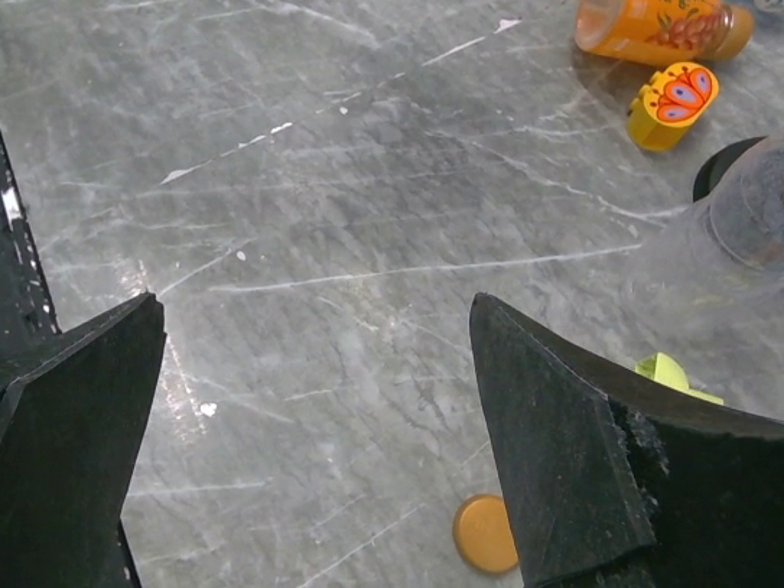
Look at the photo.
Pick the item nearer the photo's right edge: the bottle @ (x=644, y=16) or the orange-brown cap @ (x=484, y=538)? the bottle
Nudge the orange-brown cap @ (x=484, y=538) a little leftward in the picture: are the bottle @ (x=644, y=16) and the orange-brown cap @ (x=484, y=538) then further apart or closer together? further apart
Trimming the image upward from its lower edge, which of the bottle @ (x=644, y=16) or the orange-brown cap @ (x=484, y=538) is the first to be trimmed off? the orange-brown cap
